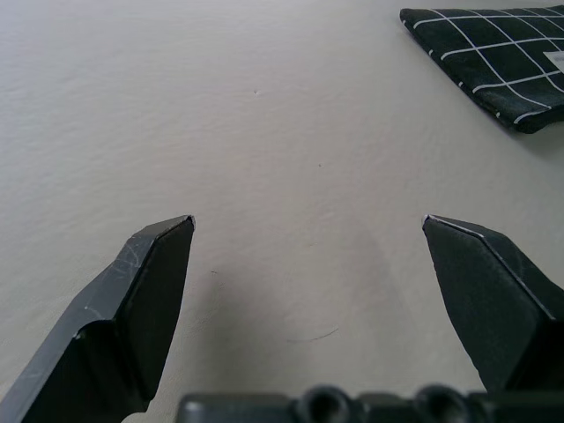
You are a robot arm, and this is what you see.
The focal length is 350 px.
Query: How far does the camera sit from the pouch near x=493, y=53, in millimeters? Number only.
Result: 251
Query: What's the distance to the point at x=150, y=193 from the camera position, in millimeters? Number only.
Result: 131
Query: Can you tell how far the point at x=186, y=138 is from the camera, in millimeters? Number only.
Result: 151
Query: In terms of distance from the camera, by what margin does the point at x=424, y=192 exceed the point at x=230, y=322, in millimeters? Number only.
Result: 56
